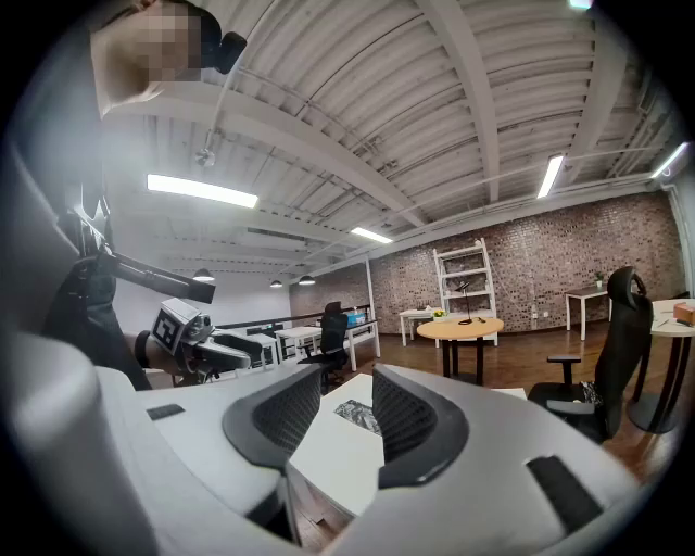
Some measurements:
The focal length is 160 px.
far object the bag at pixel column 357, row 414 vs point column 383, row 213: point column 383, row 213
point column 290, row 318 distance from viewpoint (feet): 10.5
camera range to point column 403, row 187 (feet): 8.5
